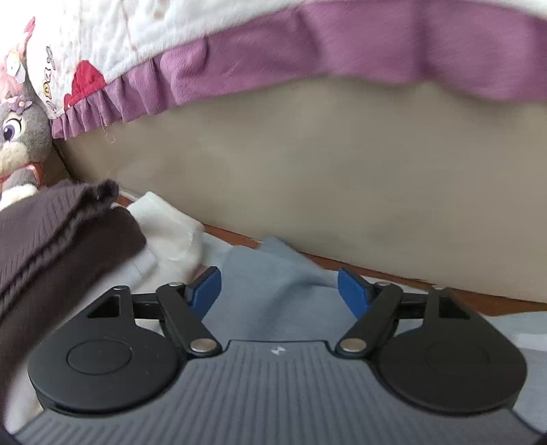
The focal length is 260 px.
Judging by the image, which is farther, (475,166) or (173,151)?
(173,151)

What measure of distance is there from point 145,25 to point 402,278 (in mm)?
293

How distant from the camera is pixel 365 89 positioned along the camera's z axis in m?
0.113

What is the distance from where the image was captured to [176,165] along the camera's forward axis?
237mm

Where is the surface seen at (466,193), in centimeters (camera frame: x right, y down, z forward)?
(11.3, -1.5, 12.3)

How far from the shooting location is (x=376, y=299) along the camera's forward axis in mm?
84

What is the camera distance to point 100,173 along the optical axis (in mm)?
360

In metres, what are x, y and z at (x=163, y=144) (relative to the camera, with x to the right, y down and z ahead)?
(-0.113, -0.072, 0.225)

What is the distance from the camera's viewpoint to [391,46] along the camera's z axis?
88mm

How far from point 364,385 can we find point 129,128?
0.960 ft

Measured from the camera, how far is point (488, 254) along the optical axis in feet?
0.458

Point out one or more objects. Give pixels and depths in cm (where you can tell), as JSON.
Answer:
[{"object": "purple-frilled blanket", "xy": [308, 65], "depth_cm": 11.4}, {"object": "dark brown knit", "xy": [51, 233]}]

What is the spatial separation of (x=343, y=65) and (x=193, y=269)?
200mm

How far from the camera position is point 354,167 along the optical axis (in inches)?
6.03

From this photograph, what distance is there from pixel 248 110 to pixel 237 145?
35 millimetres

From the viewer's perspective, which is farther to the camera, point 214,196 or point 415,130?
point 214,196

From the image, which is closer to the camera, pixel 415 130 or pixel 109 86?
pixel 415 130

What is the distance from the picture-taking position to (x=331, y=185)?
172 mm
